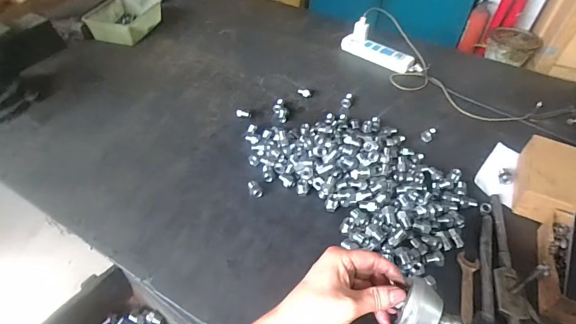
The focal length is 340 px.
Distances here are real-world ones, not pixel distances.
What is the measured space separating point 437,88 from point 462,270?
50.0 cm

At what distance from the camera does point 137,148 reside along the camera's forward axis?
0.71m

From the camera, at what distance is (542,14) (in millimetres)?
2062

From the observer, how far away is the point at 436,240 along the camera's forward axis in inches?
21.68

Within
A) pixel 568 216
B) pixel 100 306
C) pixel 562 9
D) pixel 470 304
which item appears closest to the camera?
pixel 470 304

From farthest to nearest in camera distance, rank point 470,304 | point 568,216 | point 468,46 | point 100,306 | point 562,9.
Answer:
point 468,46, point 562,9, point 100,306, point 568,216, point 470,304

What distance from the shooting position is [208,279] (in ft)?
1.72

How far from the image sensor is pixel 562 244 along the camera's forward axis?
1.804ft

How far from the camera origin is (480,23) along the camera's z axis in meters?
2.19

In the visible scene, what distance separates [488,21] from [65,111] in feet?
7.96

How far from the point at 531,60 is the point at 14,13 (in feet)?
7.70

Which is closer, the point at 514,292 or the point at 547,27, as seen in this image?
the point at 514,292

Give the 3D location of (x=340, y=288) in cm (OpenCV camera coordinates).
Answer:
(5.0, 11.9, 31.9)

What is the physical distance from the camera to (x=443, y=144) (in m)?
0.73

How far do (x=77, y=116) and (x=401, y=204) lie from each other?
0.65 metres

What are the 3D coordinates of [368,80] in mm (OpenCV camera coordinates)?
(210, -212, 890)

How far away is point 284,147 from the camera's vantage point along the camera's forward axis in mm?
677

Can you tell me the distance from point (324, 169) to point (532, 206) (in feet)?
1.18

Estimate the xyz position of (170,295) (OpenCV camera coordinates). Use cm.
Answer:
(-17.2, 19.6, 49.7)

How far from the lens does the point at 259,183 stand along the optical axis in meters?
0.64

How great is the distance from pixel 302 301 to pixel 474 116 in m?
0.68

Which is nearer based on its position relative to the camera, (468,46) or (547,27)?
(547,27)

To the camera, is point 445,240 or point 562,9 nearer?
point 445,240
